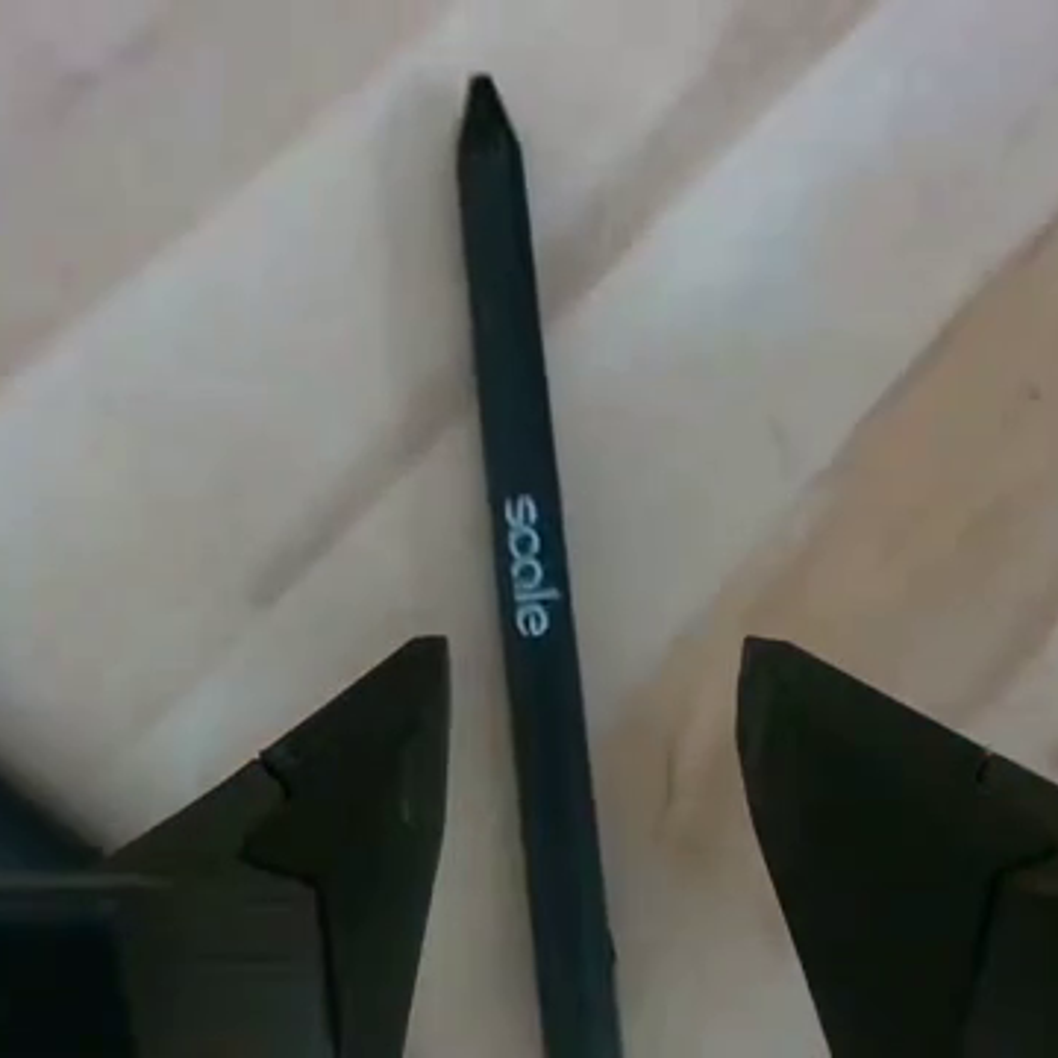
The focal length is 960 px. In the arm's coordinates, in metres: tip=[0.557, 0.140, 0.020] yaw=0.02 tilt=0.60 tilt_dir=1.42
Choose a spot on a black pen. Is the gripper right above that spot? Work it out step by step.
Black pen: at (574, 956)
Where the gripper would land: (588, 691)
Offset right in the image ≈ -0.002 m
Offset up in the image ≈ -0.033 m
Image right, in the arm's axes = (cos(yaw), sin(yaw)) = (cos(0.02), sin(0.02)) = (1.000, 0.020)
Image up, in the arm's axes = (-sin(yaw), cos(yaw)) = (-0.020, 1.000)
Move = offset right × image right + offset up × image up = -0.002 × (1.000, 0.020) + (-0.033) × (-0.020, 1.000) = (-0.001, -0.033) m
Goal = tip + move = (0.557, 0.140) + (-0.001, -0.033) = (0.556, 0.107) m
Length of the move = √((-0.001)² + (-0.033)²) = 0.033 m
Lined up (within 0.02 m)? 0.033 ≥ 0.02, so no
